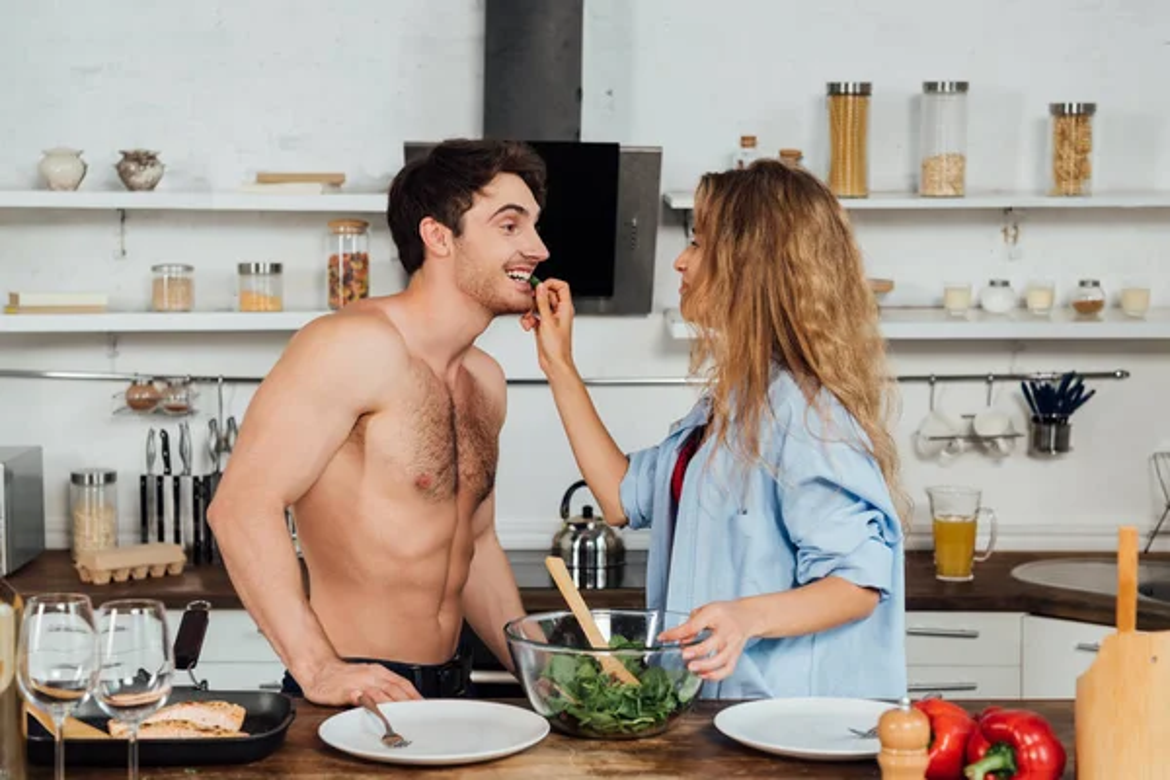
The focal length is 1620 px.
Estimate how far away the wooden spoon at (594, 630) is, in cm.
220.3
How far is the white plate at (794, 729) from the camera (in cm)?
213.5
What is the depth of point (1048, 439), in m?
4.543
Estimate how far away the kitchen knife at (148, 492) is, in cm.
438.3
